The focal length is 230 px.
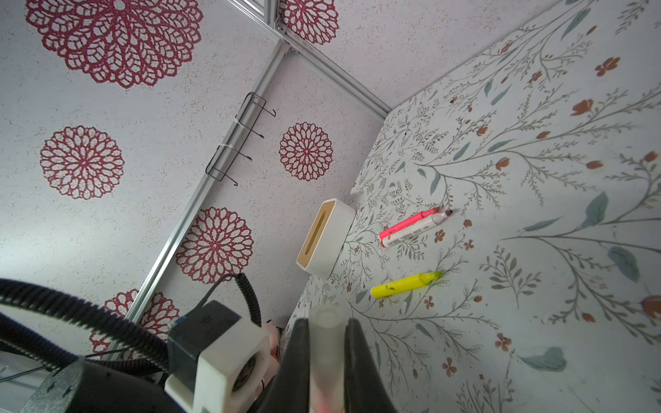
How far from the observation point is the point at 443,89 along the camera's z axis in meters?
0.47

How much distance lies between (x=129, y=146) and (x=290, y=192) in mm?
427

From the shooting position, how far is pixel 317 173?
28.97 inches

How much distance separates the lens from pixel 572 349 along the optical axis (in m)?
0.15

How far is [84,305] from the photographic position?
11.7cm

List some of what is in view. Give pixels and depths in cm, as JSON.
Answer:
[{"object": "yellow pen", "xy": [404, 284], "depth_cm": 29.6}]

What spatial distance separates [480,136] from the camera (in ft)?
1.03

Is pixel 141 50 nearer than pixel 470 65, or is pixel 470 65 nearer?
pixel 470 65

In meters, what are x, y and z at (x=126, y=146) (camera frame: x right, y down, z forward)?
(-0.521, -0.132, 0.595)

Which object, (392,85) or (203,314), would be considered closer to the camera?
(203,314)

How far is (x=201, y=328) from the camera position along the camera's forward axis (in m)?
0.12

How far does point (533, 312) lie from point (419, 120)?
1.319 ft

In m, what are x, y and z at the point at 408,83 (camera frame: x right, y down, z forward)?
(0.216, -0.296, 0.624)

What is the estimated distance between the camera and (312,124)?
72.6 cm

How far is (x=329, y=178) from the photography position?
74.6 centimetres

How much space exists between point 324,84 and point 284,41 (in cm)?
15.9

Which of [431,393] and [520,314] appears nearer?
[520,314]

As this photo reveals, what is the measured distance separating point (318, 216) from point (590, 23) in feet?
1.80
